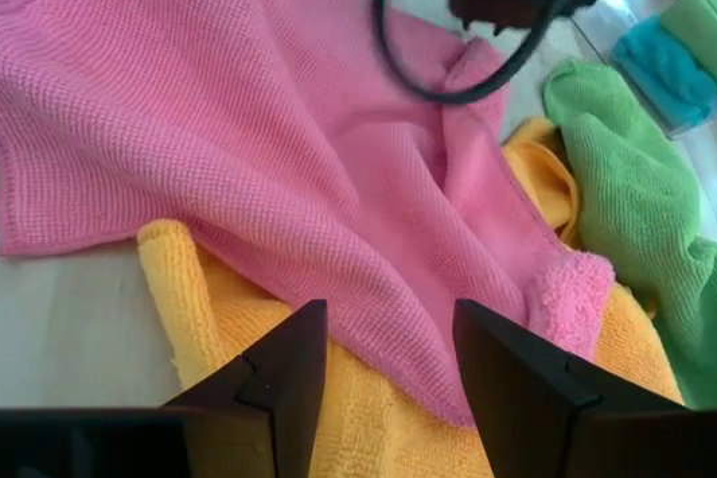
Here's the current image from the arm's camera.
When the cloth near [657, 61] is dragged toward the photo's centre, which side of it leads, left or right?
Left

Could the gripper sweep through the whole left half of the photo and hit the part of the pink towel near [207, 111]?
Yes

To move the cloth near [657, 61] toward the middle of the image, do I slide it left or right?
Left

